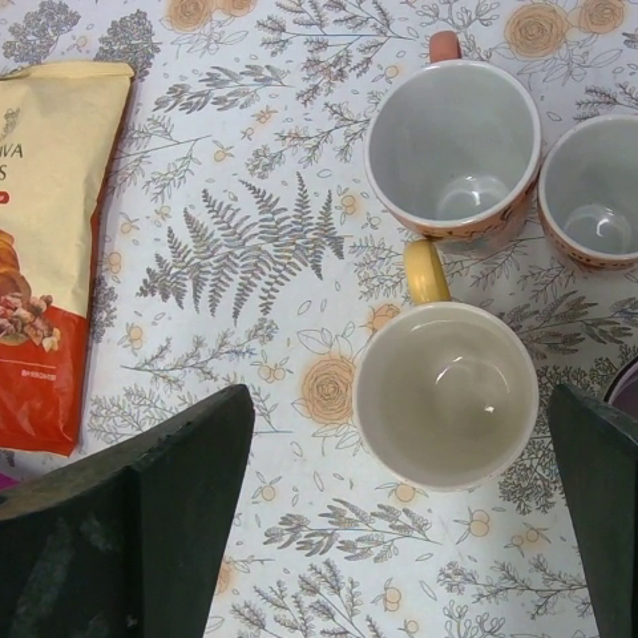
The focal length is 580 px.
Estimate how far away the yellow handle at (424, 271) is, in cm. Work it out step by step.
Actual size ≈ 3.0 cm
Edges: (417, 241), (432, 301)
Size in the image = √((432 - 417)² + (301 - 241)²) = 62 px
Depth = focal length · actual size / size in the image = 580 · 3.0 / 62 = 28.1 cm
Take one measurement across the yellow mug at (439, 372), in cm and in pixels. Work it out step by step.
Actual size ≈ 7.9 cm
Edges: (364, 443), (497, 319)
Size in the image = √((497 - 364)² + (443 - 319)²) = 182 px
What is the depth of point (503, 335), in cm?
24.7
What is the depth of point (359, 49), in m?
0.395
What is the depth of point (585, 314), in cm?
33.5
